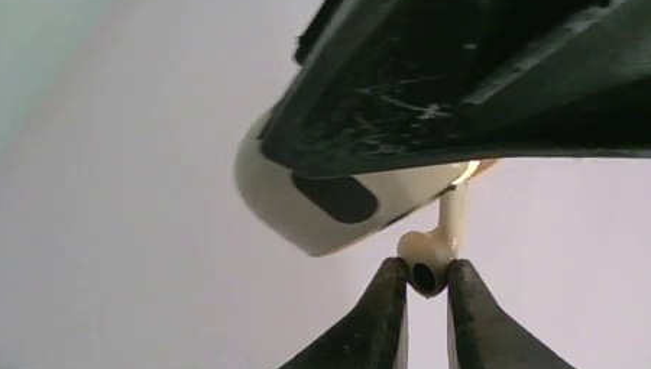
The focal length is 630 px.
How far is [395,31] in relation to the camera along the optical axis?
0.09 metres

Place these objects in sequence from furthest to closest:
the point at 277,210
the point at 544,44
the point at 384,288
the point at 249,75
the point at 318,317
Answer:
the point at 318,317 → the point at 249,75 → the point at 277,210 → the point at 384,288 → the point at 544,44

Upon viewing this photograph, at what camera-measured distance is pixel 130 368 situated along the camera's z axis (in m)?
0.76

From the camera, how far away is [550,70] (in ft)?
0.29

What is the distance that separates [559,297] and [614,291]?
81 millimetres

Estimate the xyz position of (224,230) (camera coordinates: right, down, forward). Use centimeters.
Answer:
(-11.1, 5.3, 74.4)

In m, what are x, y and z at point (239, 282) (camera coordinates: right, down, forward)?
(-0.097, 0.115, 0.756)

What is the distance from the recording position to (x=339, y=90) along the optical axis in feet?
0.33

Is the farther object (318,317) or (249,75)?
(318,317)

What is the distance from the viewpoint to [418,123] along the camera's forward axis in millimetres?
102

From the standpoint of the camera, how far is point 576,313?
2.592 ft

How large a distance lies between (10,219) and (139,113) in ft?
0.57

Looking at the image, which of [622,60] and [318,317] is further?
[318,317]

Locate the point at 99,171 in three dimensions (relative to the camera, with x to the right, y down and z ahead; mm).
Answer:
(-239, -14, 720)

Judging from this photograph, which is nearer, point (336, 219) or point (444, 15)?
point (444, 15)

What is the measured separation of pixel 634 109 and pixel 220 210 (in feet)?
2.20

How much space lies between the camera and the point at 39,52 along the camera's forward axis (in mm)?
586

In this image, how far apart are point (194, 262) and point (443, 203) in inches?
25.09

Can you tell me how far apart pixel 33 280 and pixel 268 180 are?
2.221 ft

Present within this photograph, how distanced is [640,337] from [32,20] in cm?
79.3

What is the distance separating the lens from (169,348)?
2.492 ft

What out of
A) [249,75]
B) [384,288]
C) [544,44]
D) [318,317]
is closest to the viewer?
[544,44]

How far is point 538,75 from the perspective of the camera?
0.09m
